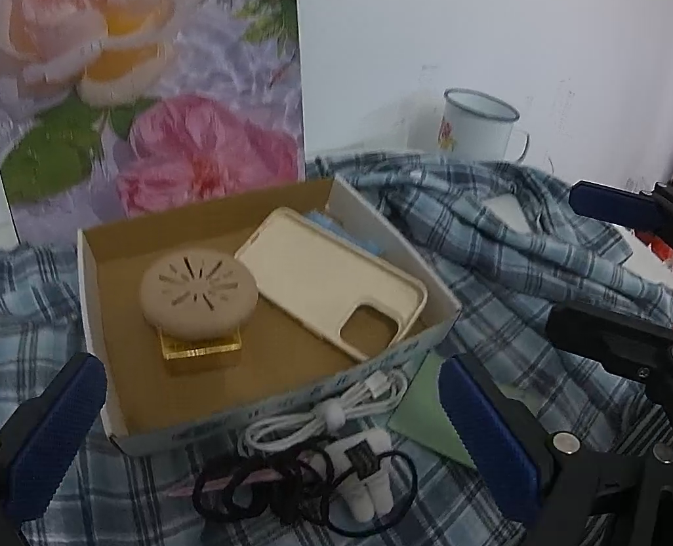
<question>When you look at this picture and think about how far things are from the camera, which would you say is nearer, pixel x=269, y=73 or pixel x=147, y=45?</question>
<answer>pixel x=147, y=45</answer>
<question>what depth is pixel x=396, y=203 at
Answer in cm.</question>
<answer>38.4cm</answer>
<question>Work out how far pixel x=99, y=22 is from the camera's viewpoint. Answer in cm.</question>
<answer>24.1cm</answer>
